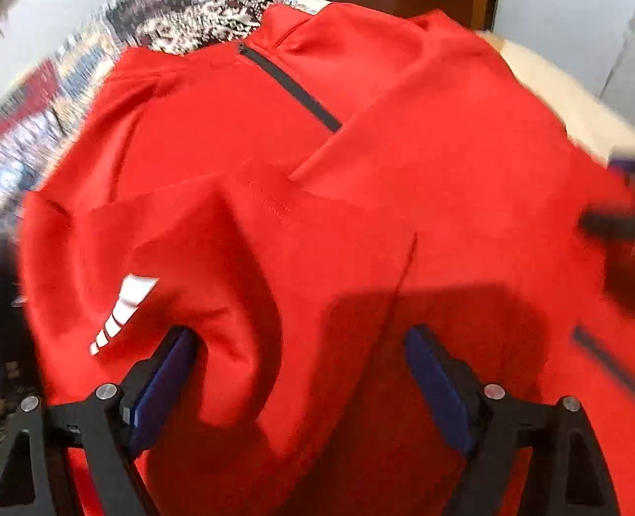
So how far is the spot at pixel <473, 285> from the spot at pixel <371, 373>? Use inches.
2.5 inches
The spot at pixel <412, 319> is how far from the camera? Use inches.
5.2 inches
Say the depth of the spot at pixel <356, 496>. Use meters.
0.098 meters
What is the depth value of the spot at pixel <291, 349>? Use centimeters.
12.6 centimeters
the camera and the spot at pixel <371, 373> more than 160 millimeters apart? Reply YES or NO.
NO
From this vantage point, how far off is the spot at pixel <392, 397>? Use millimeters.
116 millimeters
